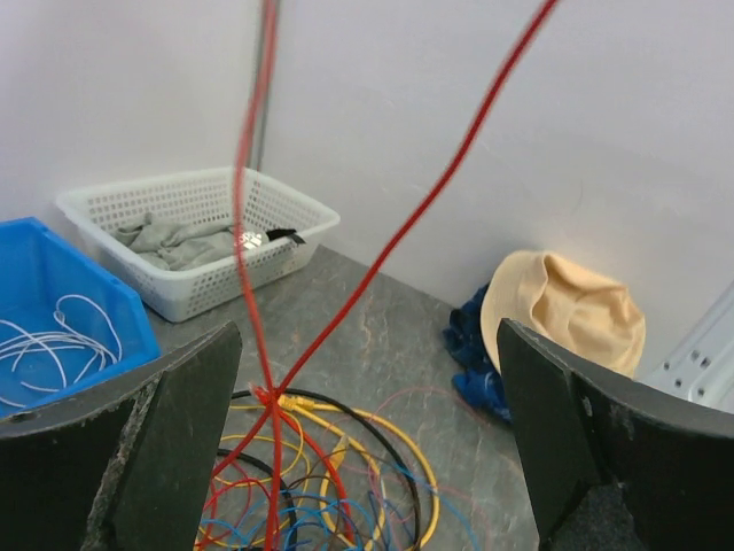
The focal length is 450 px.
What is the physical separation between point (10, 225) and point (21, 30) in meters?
0.221

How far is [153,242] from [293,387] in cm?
29.0

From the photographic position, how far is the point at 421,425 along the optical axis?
548 millimetres

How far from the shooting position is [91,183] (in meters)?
0.648

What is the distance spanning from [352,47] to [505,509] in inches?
28.72

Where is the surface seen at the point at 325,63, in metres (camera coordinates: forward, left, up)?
(0.802, 0.087, 0.383)

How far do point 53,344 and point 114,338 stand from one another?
8.4 centimetres

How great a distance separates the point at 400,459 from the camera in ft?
1.592

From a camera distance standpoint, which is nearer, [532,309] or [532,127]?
[532,309]

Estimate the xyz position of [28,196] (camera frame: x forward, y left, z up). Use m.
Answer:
(0.580, 0.452, 0.105)

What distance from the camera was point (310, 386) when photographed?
0.559 m

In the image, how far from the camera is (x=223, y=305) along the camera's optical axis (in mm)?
650

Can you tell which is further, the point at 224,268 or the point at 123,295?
the point at 224,268

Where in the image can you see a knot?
(266, 396)

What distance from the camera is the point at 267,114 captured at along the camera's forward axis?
890mm

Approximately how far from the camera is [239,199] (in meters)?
0.796

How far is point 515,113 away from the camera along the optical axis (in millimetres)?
693

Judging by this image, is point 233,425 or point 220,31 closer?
point 233,425
